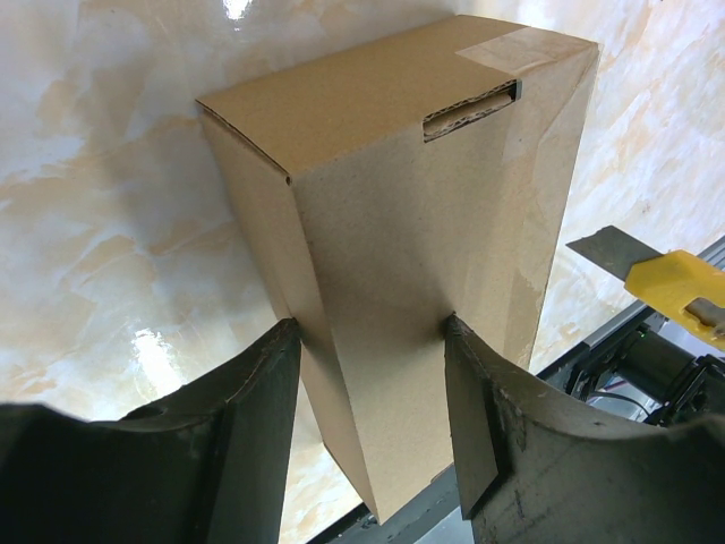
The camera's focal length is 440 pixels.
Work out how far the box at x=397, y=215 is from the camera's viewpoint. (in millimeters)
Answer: 99 mm.
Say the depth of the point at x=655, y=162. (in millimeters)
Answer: 306 mm.
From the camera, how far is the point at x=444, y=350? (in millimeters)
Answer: 141 mm.
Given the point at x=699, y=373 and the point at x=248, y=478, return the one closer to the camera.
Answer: The point at x=248, y=478.
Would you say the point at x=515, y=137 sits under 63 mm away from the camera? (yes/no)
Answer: No.
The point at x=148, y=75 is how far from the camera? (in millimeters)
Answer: 102 mm.
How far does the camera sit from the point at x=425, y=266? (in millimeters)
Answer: 116 mm.
